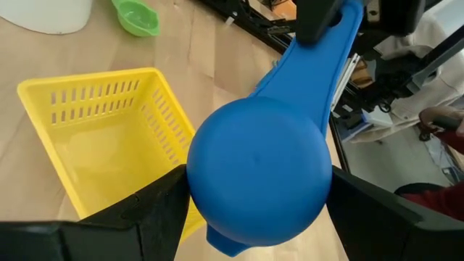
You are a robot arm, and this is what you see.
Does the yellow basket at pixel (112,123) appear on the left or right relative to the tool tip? left
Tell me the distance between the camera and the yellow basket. 238mm
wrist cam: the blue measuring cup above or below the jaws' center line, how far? up 16mm
